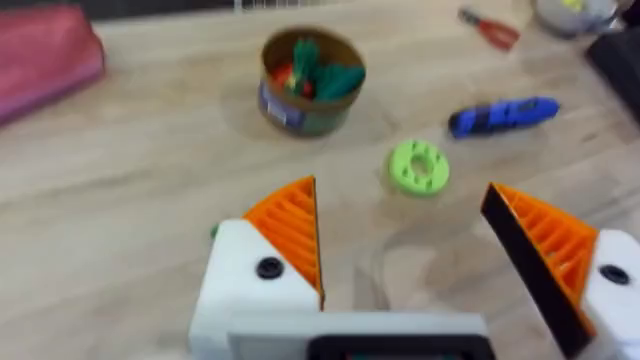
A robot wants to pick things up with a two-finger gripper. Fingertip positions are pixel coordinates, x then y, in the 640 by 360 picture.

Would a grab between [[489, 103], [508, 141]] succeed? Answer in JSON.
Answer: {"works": true}

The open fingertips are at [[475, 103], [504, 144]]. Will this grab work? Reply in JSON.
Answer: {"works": true}

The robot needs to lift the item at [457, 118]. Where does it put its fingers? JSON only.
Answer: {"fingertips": [[490, 100], [517, 142]]}

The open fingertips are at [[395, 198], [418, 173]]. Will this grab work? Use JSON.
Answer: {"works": true}

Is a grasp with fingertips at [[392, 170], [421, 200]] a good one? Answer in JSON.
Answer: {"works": false, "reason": "finger_hits_object"}

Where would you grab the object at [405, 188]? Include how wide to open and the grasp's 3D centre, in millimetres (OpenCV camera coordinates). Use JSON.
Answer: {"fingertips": [[375, 162], [420, 172]], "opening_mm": 71, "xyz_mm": [120, -24, 539]}

